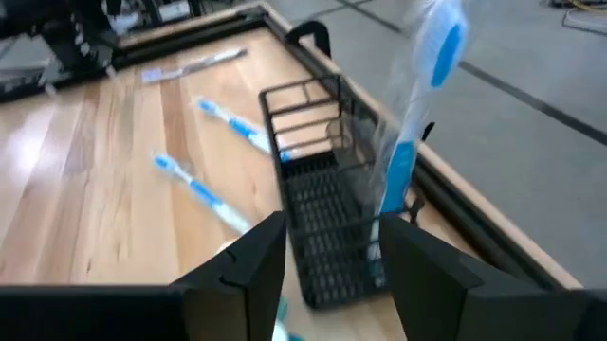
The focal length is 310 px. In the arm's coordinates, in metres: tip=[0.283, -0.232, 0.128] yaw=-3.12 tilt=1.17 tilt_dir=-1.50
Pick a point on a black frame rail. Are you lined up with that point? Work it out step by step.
Black frame rail: pixel (474, 227)
Where the gripper would land if it went straight down: below the picture
Error right in the picture ≈ 0.107 m
Error up in the picture ≈ 0.074 m
Picture right, in the arm's axes = (cos(yaw), sin(yaw)) = (cos(-3.12), sin(-3.12)) = (-1.000, -0.022)
Picture up, in the arm's axes = (-sin(yaw), cos(yaw)) = (0.022, -1.000)
Move = error right · picture right + error up · picture up = 0.107 · (-1.000, -0.022) + 0.074 · (0.022, -1.000) = (-0.105, -0.076) m
Target = tip + move = (0.283, -0.232) + (-0.105, -0.076) = (0.178, -0.308) m
Distance to move = √((-0.105)² + (-0.076)²) = 0.130 m
Lined up (within 0.02 m)? 0.130 ≥ 0.02, so no
